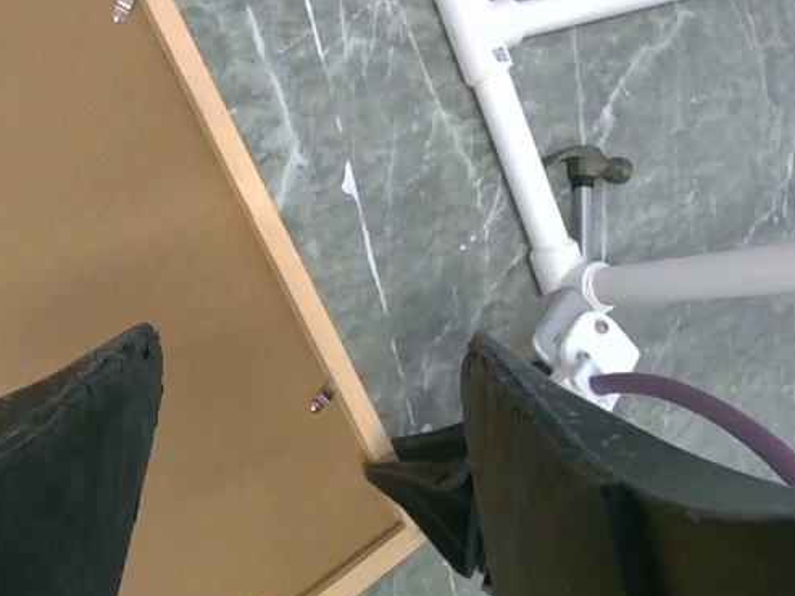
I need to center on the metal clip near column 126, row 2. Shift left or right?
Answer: left
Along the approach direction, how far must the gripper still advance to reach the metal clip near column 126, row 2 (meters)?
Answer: 0.279m
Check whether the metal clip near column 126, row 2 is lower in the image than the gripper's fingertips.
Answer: no
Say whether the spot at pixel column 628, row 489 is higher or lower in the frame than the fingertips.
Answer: lower
